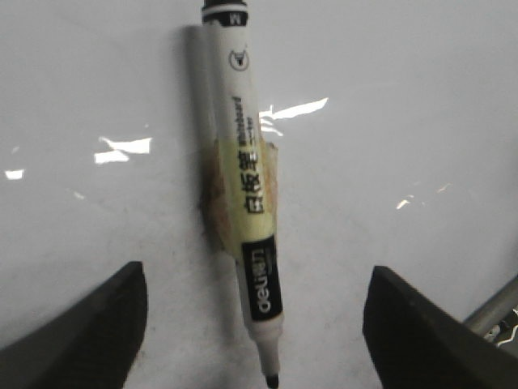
> The metal rod at <494, 311> - right of the hand or not?
Yes.
> How far off are the gripper fingertips from the marker at <242, 161>? I need it in cm.
Looks like 3.9 cm.
> Would the hand remain short of the metal rod at <494, 311> following a 28 cm forward move along its axis?
No.
> vertical distance from gripper axis to the metal rod at <494, 311> (gripper frame)? I need it in cm.
The metal rod at <494, 311> is 10.8 cm down.
